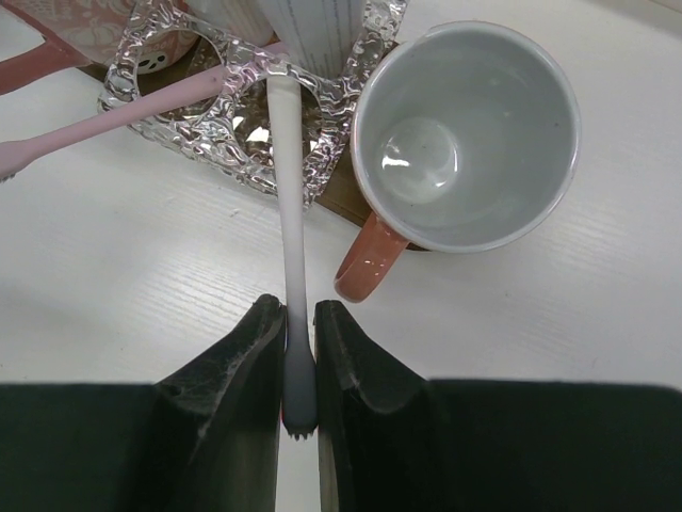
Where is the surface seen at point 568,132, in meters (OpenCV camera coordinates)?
(0.081, -0.044, 0.169)

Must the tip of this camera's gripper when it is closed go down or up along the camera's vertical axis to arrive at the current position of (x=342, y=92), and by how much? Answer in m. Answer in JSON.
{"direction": "up", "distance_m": 0.083}

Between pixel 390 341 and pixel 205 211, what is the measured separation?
0.490 feet

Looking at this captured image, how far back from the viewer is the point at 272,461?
0.346 feet

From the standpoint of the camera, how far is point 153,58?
0.756 ft

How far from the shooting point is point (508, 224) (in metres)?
0.177

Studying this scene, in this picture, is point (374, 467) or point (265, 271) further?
point (265, 271)

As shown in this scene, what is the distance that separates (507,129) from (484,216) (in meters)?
0.040

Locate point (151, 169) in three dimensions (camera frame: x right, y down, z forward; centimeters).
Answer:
(-12.4, -5.7, 29.1)

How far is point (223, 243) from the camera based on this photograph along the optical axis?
0.298 meters

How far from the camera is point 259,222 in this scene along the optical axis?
29.7 cm

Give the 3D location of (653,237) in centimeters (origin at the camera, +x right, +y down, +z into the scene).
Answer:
(19.8, -1.2, 30.4)

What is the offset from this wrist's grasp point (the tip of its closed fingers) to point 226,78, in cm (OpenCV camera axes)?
(-3.4, -9.0, 3.5)

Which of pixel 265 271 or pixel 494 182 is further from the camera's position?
pixel 265 271

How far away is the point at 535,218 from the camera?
17.1 centimetres

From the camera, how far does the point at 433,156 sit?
26.7cm

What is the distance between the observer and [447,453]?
34mm

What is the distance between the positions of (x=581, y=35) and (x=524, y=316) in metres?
0.177

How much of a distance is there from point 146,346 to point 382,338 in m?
0.160

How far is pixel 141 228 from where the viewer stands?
29.6 centimetres

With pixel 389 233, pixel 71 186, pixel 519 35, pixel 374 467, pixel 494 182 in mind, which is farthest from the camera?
pixel 71 186

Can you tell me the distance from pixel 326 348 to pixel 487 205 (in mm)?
125

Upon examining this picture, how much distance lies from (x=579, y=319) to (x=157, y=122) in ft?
0.917

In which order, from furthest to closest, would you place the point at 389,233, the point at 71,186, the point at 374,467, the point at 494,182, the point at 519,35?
the point at 71,186
the point at 494,182
the point at 389,233
the point at 519,35
the point at 374,467

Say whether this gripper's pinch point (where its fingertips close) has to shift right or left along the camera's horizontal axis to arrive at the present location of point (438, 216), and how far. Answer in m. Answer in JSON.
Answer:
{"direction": "right", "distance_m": 0.059}

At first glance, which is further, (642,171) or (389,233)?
(642,171)

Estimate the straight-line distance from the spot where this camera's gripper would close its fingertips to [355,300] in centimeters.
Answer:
5.9
